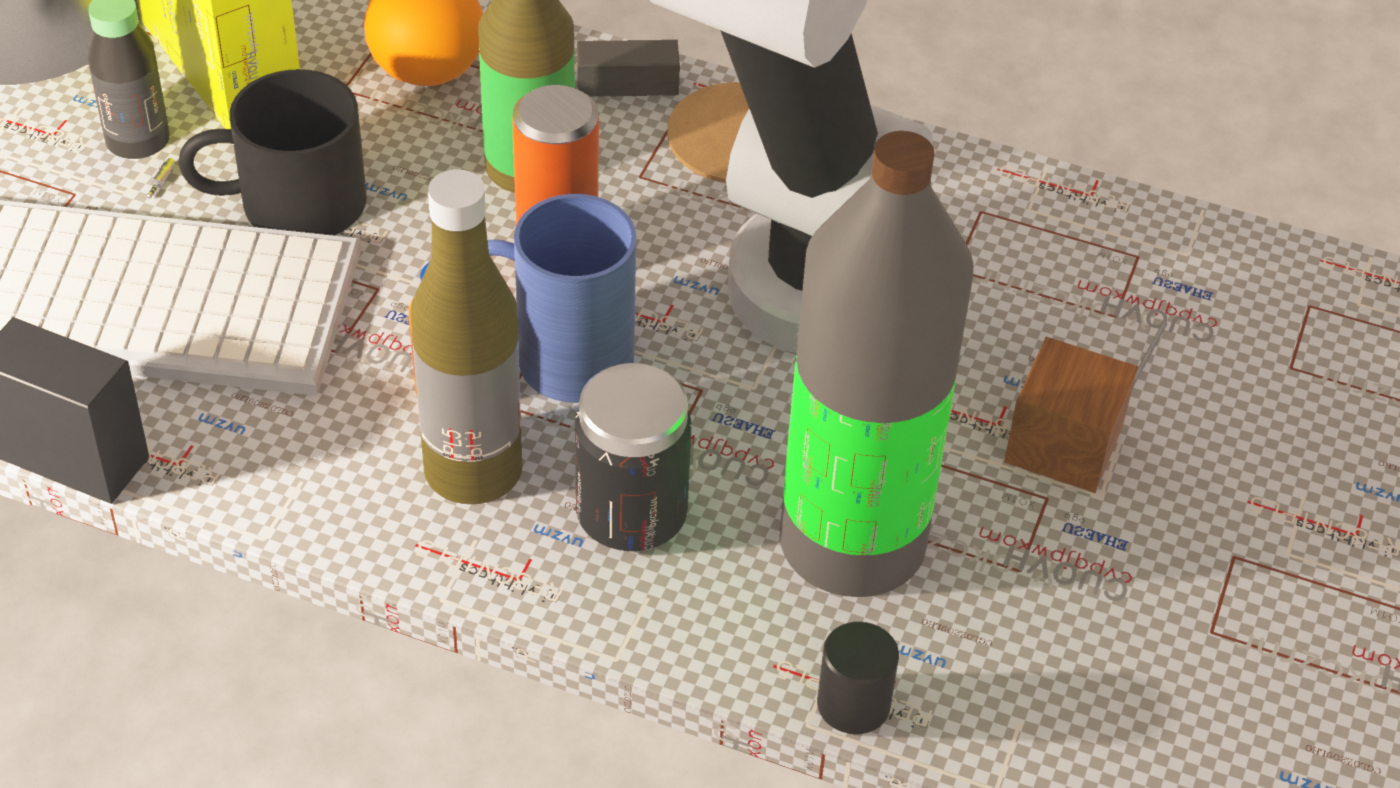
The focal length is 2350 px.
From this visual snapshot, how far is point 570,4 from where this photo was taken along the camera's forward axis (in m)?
2.916

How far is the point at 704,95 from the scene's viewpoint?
5.434 feet

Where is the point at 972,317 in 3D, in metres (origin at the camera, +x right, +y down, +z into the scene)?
(0.177, -0.050, 1.526)

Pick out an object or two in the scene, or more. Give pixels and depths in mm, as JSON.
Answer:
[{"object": "bottle", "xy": [126, 81], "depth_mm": 1549}]

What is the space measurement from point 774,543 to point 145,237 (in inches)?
18.30

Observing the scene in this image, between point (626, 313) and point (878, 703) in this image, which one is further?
point (626, 313)

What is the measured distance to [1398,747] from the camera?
51.80 inches

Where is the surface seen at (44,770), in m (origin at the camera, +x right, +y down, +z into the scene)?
(-0.602, 0.346, 2.159)

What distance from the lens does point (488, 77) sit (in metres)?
1.527

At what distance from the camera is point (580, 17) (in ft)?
9.516

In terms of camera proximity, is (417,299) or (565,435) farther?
(565,435)

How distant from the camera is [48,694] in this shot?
2.214m

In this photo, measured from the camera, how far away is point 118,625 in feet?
7.446

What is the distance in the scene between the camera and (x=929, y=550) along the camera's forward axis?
1398 millimetres

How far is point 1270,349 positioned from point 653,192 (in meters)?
0.421

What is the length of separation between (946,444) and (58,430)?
532 millimetres

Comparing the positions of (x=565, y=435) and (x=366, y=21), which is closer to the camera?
(x=565, y=435)

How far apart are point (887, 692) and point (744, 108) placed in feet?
1.694
